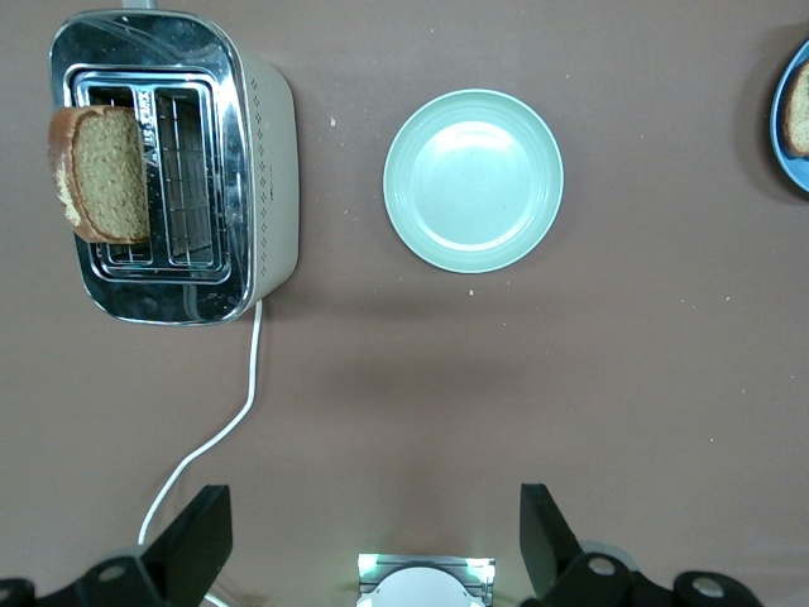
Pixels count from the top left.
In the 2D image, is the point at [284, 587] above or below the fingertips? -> Below.
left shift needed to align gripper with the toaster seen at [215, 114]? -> Yes.
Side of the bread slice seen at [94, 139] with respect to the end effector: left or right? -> left
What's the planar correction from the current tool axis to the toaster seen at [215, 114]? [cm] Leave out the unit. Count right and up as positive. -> [-14.1, 19.4]
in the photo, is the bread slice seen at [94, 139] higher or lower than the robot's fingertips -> Higher.
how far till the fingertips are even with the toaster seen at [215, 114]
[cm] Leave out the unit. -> 23.5
